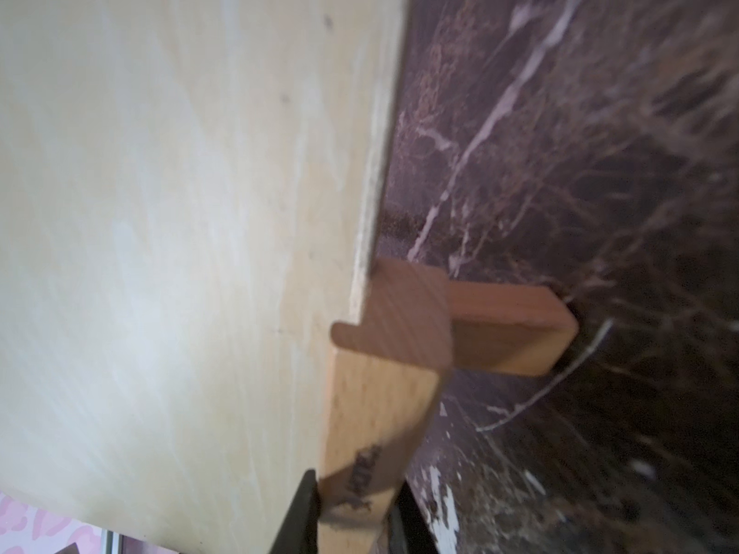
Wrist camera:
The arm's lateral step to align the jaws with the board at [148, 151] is 1.6 inches to the left.
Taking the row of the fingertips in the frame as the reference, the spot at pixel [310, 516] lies below it.
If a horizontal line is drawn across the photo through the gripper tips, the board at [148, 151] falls above it.
